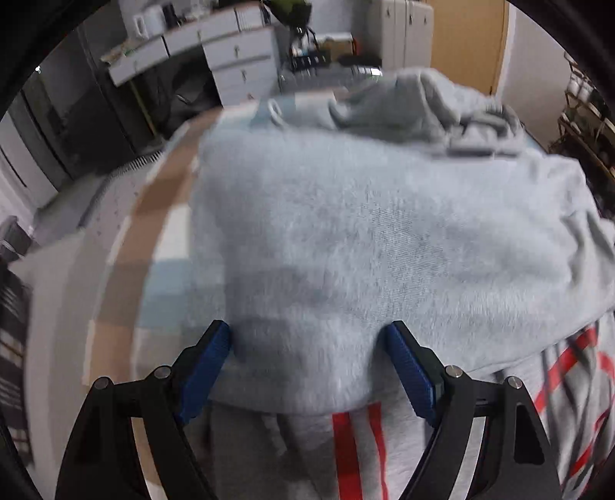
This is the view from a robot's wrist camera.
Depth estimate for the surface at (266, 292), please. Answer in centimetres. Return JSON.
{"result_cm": 11.8}

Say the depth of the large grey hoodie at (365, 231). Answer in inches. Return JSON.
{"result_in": 5.2}

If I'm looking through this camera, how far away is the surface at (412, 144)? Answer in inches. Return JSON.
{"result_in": 7.5}

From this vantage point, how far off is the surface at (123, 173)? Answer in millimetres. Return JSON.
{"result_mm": 1036}

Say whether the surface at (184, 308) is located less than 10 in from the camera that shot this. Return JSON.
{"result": true}

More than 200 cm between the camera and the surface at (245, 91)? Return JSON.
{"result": false}

